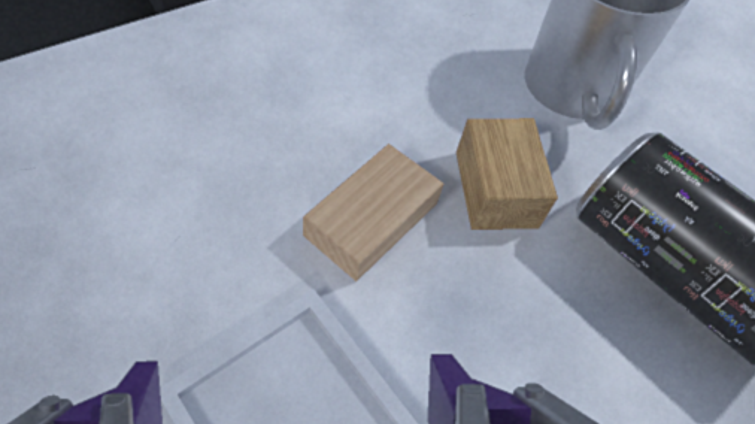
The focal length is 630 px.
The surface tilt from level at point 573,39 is 89°.
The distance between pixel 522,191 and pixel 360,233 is 9.5 centimetres.
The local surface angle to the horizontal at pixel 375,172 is 0°.
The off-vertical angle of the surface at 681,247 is 32°.
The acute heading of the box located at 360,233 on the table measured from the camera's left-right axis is 49°.
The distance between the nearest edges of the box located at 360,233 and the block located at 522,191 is 1.8 centimetres.
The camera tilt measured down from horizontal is 57°.
